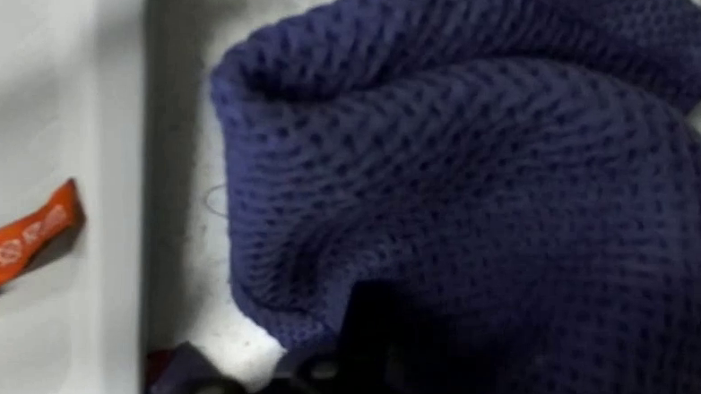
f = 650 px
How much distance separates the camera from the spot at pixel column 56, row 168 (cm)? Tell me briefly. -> In camera coordinates, the spot at pixel column 56, row 168 has a depth of 15.9 centimeters.
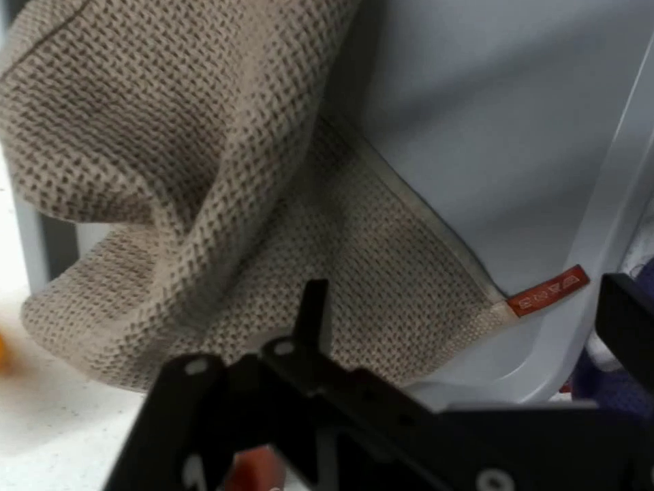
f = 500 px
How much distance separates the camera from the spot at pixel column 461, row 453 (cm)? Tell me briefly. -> In camera coordinates, the spot at pixel column 461, row 453 has a depth of 7.4 centimeters.
